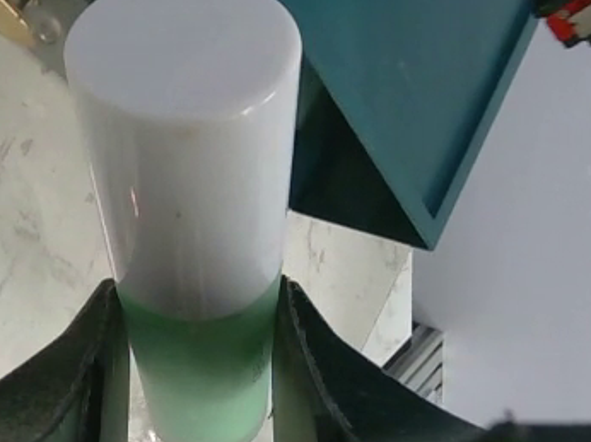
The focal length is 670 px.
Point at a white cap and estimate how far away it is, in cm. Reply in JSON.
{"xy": [190, 154], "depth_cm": 8.5}
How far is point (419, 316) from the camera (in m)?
0.77
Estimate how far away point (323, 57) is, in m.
0.21
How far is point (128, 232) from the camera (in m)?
0.10
